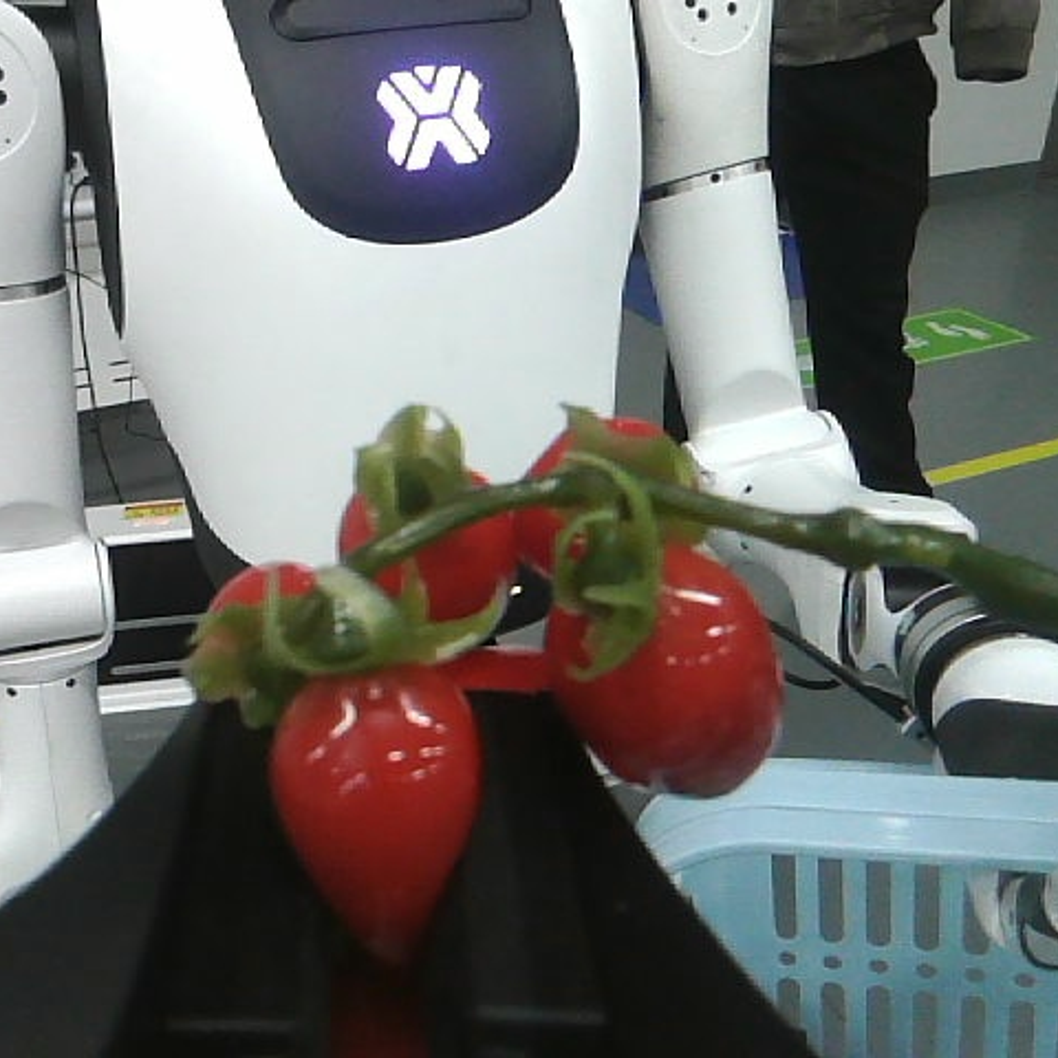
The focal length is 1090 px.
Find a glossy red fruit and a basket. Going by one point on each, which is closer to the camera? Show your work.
Glossy red fruit: pixel (682, 717), depth: about 9.5 cm
Basket: pixel (834, 871), depth: about 38.5 cm
Comparison: 9.5 < 38.5
Closer: glossy red fruit
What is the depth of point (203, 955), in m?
0.08
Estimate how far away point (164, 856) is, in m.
0.08
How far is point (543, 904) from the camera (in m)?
0.08
